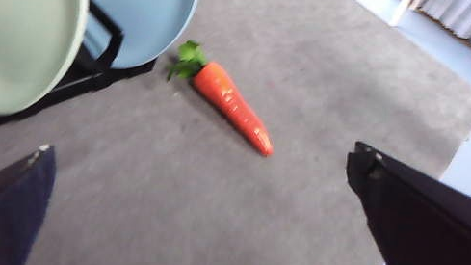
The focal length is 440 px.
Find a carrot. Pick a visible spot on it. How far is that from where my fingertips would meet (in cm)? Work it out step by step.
Where the fingertips would meet: pixel (204, 158), depth ≈ 13.3 cm
Carrot: pixel (213, 83), depth ≈ 55.0 cm
Ahead = object depth − fingertip depth = 55.0 − 13.3 = 41.7 cm
Right of the fingertips ≈ 1.1 cm
Down from the fingertips ≈ -1.0 cm
Total distance = √(ahead² + right² + down²) = √(41.7² + 1.1² + (-1.0)²) = 41.7 cm
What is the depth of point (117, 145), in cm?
47.0
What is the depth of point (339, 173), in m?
0.554
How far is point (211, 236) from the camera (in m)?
0.426
